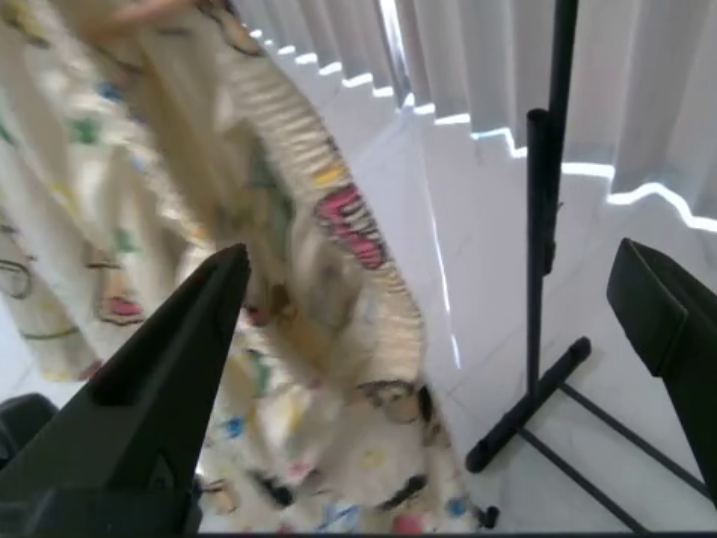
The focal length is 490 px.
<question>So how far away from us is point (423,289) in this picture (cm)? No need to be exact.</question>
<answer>Approx. 132 cm.</answer>
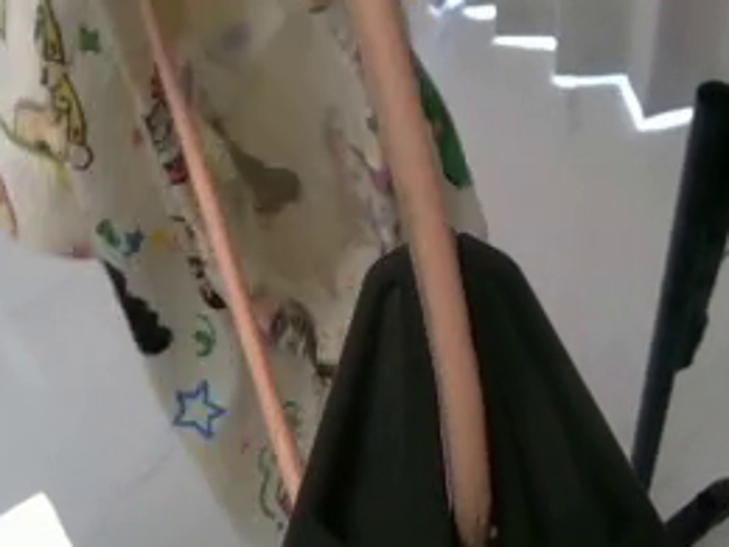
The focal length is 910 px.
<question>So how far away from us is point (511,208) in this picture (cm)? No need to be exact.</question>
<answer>Approx. 149 cm.</answer>
